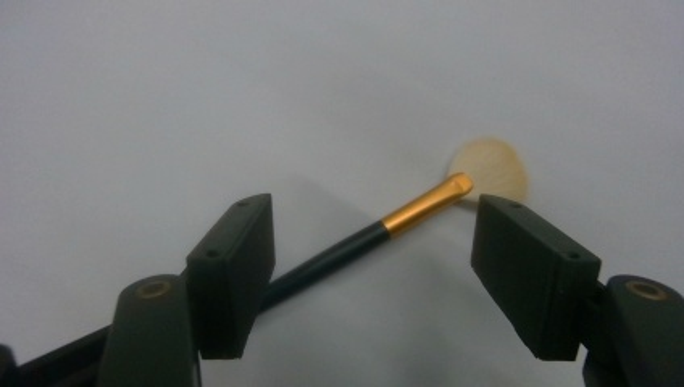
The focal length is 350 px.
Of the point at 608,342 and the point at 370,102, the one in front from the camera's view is the point at 608,342.
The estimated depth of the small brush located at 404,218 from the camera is 12.7 centimetres.
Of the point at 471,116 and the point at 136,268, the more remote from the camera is the point at 471,116.
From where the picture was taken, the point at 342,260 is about 12.2 centimetres away.
